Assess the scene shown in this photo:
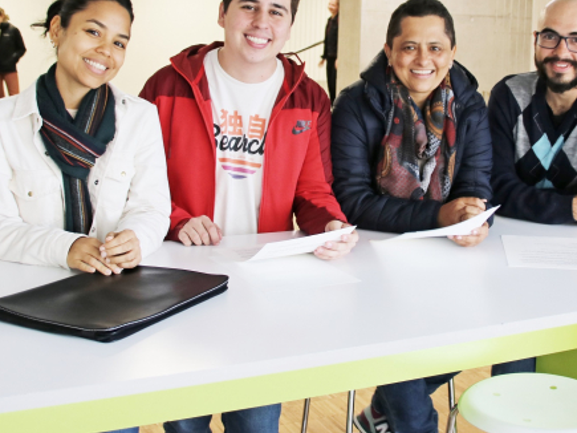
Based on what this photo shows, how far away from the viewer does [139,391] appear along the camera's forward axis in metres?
1.20

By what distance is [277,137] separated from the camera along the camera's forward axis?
2.14 m

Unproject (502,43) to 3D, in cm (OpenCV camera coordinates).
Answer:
(184, -150, 684)

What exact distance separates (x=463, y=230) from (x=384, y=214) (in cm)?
31

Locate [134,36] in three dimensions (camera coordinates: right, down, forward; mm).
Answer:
(-2687, -3148, 14247)

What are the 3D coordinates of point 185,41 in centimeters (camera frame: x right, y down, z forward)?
(-188, -318, 1476)

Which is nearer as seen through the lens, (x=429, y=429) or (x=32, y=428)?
(x=32, y=428)

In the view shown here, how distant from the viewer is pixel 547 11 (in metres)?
2.40

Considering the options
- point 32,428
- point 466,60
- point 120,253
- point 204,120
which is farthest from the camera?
point 466,60

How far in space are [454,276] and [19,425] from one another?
3.07 ft

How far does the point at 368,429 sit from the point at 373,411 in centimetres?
6

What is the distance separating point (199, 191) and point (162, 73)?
330 millimetres

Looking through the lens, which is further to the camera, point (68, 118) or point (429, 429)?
point (429, 429)

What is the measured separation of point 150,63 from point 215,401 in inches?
541

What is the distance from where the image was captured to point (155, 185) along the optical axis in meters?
1.93

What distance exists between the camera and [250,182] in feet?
7.12

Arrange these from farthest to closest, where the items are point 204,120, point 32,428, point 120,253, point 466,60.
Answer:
point 466,60 → point 204,120 → point 120,253 → point 32,428

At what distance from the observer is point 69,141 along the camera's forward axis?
5.83 feet

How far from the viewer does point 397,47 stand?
2.22m

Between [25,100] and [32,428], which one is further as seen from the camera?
[25,100]

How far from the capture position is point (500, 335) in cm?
144

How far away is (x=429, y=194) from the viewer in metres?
2.29

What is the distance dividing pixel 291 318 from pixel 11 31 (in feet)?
34.9
